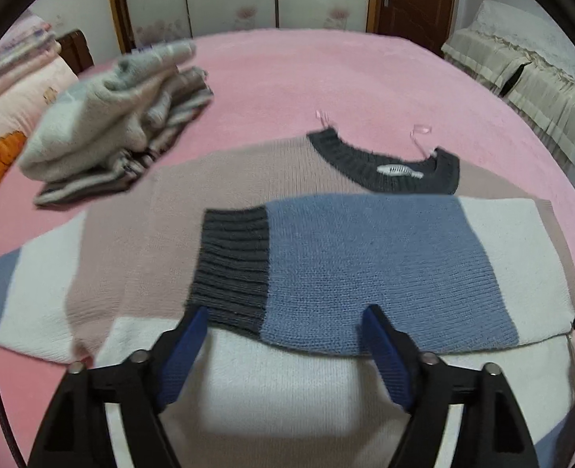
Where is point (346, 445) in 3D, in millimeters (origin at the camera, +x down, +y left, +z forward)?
(111, -33, 91)

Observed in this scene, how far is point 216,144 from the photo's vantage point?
0.833 feet

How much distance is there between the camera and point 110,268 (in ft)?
0.529

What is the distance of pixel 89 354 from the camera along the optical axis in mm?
117

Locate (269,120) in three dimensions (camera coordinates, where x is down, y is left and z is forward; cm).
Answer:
(-14.1, 2.2, 28.0)

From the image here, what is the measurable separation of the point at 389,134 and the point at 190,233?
24.5 centimetres

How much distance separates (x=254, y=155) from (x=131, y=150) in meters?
0.134

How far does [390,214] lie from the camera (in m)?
0.161

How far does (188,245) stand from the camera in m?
0.169

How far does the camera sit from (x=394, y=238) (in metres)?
0.149

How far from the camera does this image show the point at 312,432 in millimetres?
97

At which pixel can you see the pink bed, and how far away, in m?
(323, 75), 0.395 m

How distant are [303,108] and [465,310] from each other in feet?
0.963

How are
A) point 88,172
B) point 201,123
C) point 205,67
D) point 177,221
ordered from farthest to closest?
point 205,67, point 201,123, point 88,172, point 177,221

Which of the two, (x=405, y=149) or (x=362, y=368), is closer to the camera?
(x=362, y=368)

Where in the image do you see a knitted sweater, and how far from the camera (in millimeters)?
[145,253], 169 millimeters

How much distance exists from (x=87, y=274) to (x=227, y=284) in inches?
5.50

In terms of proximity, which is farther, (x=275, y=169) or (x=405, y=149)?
(x=405, y=149)

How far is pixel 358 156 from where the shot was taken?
0.730 feet
